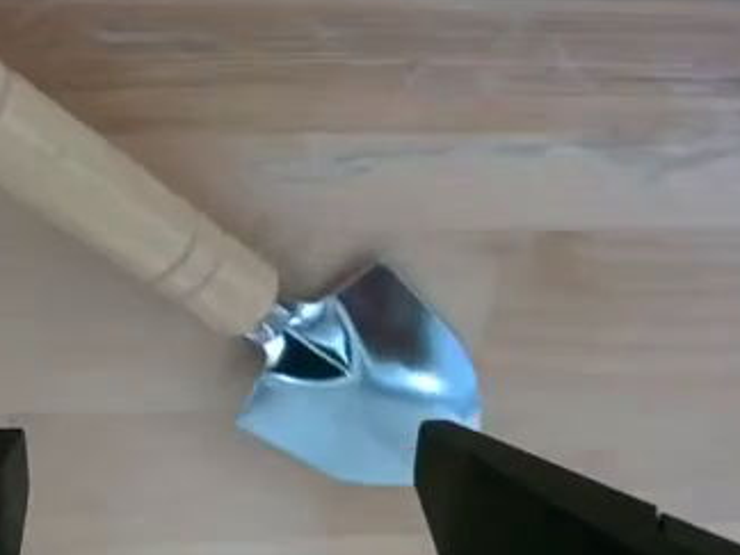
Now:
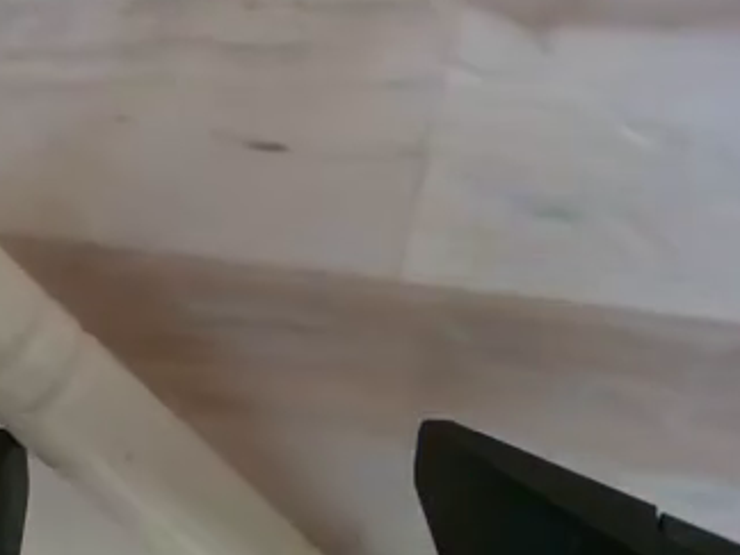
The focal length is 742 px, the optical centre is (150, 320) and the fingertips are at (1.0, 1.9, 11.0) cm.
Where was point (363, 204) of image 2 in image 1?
out of view
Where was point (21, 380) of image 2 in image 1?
out of view
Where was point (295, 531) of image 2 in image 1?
[210, 221]
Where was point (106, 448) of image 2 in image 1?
[38, 165]
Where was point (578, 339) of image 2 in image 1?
[416, 23]
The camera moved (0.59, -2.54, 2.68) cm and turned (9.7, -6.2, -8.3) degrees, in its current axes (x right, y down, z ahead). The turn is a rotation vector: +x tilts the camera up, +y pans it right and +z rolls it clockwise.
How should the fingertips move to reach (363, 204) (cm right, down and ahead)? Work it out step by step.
Same point in image 1: out of view, so can't triangulate
Depth by eye ≈ 10.5 cm
Right of the camera = (x − centre x) × depth ÷ focal length = (363 − 150) × 10.5 ÷ 742 = 3.0 cm
Down from the camera = (y − centre y) × depth ÷ focal length = (204 − 320) × 10.5 ÷ 742 = -1.6 cm
Offset = (right, down, depth) − fingertips = (3.0, -1.6, 10.5) − (1.0, 1.9, 11.0) = (2.0, -3.5, -0.5) cm
If I closed now, would that point be between the fingertips? no
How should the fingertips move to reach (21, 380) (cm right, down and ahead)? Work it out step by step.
Same point in image 1: out of view, so can't triangulate
Depth by eye ≈ 10.1 cm
Right of the camera = (x − centre x) × depth ÷ focal length = (21 − 150) × 10.1 ÷ 742 = -1.8 cm
Down from the camera = (y − centre y) × depth ÷ focal length = (380 − 320) × 10.1 ÷ 742 = 0.8 cm
Offset = (right, down, depth) − fingertips = (-1.8, 0.8, 10.1) − (1.0, 1.9, 11.0) = (-2.8, -1.1, -0.9) cm
If I closed now, would that point be between the fingertips? maybe
